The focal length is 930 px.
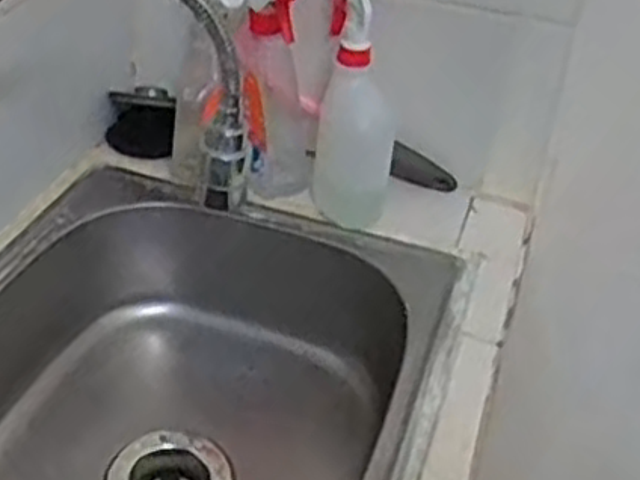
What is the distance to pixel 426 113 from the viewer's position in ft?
3.172

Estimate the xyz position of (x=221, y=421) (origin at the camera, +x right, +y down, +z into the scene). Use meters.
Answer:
(-0.102, 0.188, 0.967)

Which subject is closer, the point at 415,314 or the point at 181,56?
the point at 415,314

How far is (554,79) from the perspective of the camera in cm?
90.2

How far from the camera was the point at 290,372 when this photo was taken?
3.092ft

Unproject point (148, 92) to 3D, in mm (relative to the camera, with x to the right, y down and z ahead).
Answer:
(-185, -159, 995)

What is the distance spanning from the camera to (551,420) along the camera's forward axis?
3.804 feet

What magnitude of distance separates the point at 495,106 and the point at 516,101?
2.2 centimetres

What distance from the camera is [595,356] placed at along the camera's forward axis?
1.073 m

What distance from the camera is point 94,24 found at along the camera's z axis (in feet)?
3.280

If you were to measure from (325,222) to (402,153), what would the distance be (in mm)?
117

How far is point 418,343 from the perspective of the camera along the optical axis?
781 millimetres

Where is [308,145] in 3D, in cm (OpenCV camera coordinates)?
(-1.2, -9.6, 94.1)

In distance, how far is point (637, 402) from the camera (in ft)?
3.584

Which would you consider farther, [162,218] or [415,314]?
[162,218]

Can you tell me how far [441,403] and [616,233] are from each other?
0.347 metres

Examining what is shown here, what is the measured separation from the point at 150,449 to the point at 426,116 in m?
0.432

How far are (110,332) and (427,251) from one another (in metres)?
0.335

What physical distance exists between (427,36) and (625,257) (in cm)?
31.1

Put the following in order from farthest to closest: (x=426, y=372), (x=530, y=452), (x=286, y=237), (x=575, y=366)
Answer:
(x=530, y=452) > (x=575, y=366) > (x=286, y=237) > (x=426, y=372)

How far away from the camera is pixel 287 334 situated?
3.059ft

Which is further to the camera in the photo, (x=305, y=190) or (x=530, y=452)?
(x=530, y=452)

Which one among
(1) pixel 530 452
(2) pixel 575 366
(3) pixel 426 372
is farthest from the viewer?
(1) pixel 530 452
